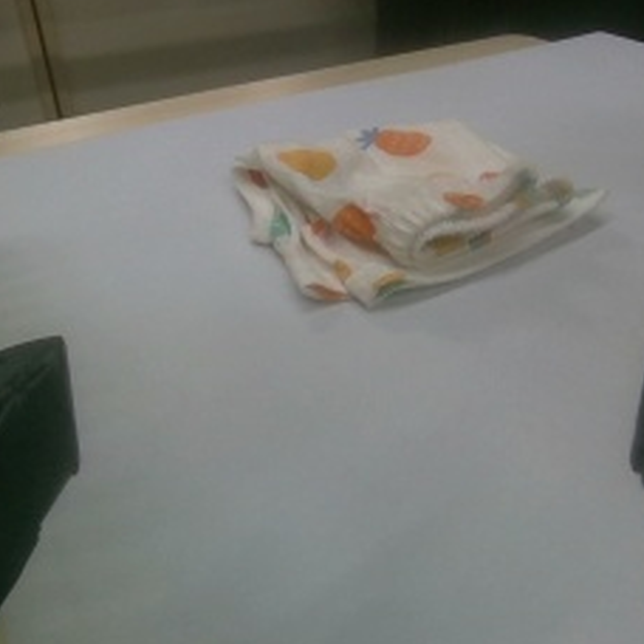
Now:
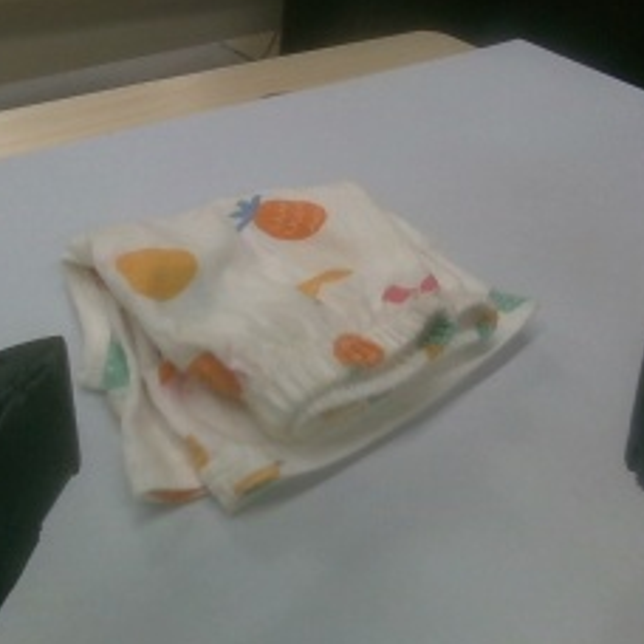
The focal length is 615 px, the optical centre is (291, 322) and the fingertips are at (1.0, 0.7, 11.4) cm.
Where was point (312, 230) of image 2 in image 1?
[420, 149]
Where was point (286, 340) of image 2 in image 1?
[407, 194]
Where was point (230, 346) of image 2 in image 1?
[366, 199]
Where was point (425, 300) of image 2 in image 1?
[513, 168]
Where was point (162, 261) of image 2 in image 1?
[312, 157]
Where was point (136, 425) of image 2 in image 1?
[299, 252]
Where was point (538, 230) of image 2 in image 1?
[611, 155]
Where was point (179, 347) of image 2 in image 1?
[328, 201]
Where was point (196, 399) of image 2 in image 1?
[339, 245]
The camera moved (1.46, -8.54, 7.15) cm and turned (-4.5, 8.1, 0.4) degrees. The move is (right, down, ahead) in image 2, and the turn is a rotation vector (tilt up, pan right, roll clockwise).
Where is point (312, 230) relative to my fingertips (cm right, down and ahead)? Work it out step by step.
Match in image 1: (420, 149)
Lens distortion: small
Corrected for the turn = (420, 149) rotated by (4.5, -8.1, -0.4) degrees = (332, 99)
Shift in y = 99 - 230 = -131 px
Pixels from centre = 99 - 322 = -223 px
Depth = (focal length * move down - pixels from centre * move ahead) / shift = (615 * (-8.54) - (-223) * 7.15) / (-131) = (-5252.1 - (-1594.45)) / (-131) = -3657.65 / (-131) = 27.9 cm
Right of the camera = (x - centre x) * depth / focal length = (312 - 291) * 27.9 / 615 = 1.0 cm
Down from the camera = (y - centre y) * depth / focal length = (230 - 322) * 27.9 / 615 = -4.2 cm
Offset = (right, down, depth) - fingertips = (1.0, -4.2, 27.9) - (1.0, 0.7, 11.4) = (0.0, -4.9, 16.5) cm
Between the fingers? no
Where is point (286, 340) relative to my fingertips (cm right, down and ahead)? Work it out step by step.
Match in image 1: (407, 194)
Lens distortion: small
Corrected for the turn = (407, 194) rotated by (4.5, -8.1, -0.4) degrees = (319, 145)
Shift in y = 145 - 340 = -195 px
Pixels from centre = 145 - 322 = -177 px
Depth = (focal length * move down - pixels from centre * move ahead) / shift = (615 * (-8.54) - (-177) * 7.15) / (-195) = (-5252.1 - (-1265.55)) / (-195) = -3986.55 / (-195) = 20.4 cm
Right of the camera = (x - centre x) * depth / focal length = (286 - 291) * 20.4 / 615 = -0.2 cm
Down from the camera = (y - centre y) * depth / focal length = (340 - 322) * 20.4 / 615 = 0.6 cm
Offset = (right, down, depth) - fingertips = (-0.2, 0.6, 20.4) - (1.0, 0.7, 11.4) = (-1.2, -0.1, 9.0) cm
Between the fingers? no
